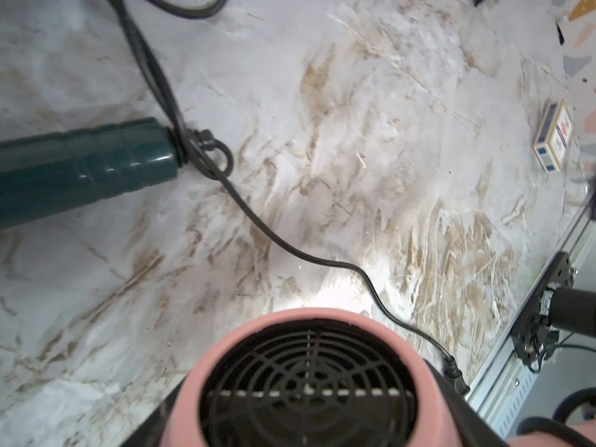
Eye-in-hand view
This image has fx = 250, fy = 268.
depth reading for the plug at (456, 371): 27.4 centimetres.
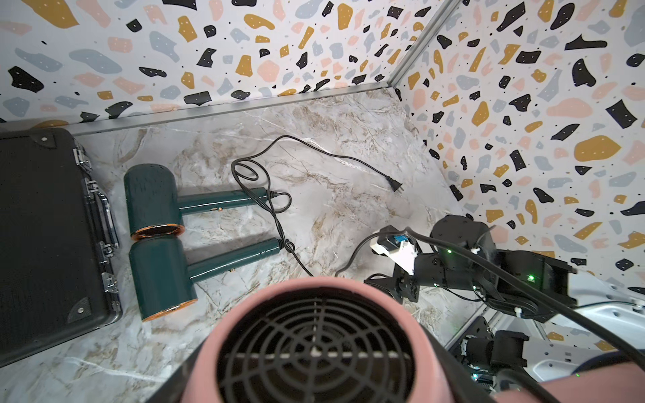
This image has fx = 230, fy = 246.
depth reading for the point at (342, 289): 8.5 centimetres.
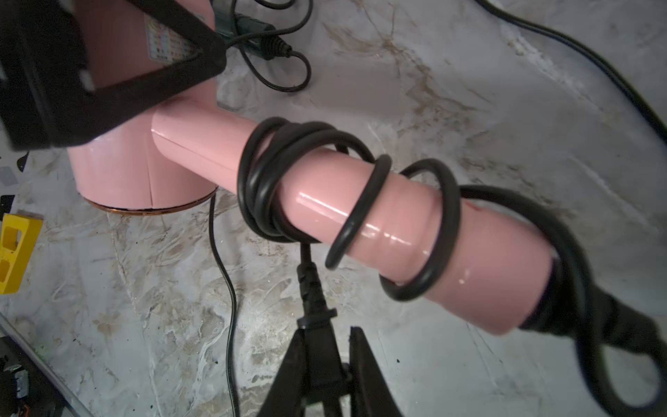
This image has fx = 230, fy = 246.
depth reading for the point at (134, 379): 29.1 centimetres.
